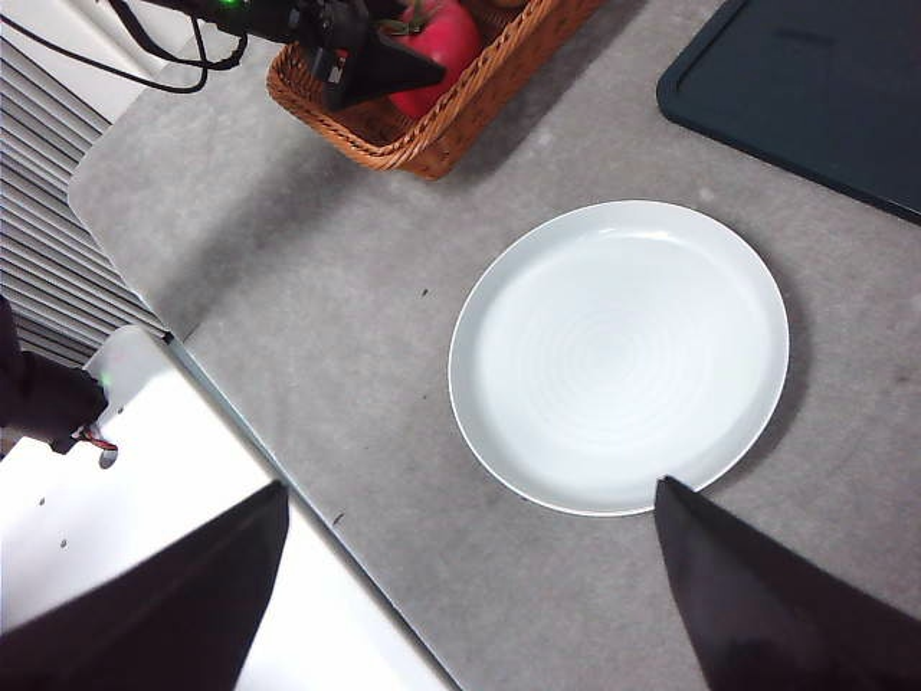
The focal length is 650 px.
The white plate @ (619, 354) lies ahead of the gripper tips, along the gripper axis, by 23.4 cm.
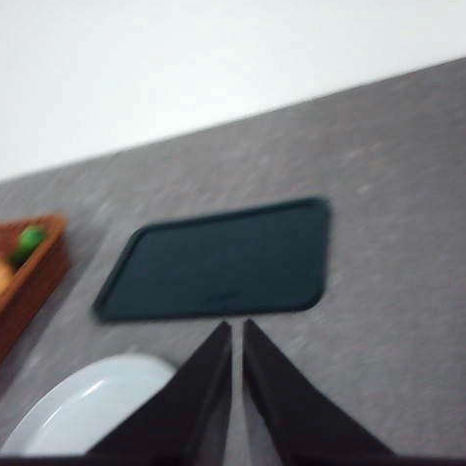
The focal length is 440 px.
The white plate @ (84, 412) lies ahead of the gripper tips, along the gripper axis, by 20.8 cm.
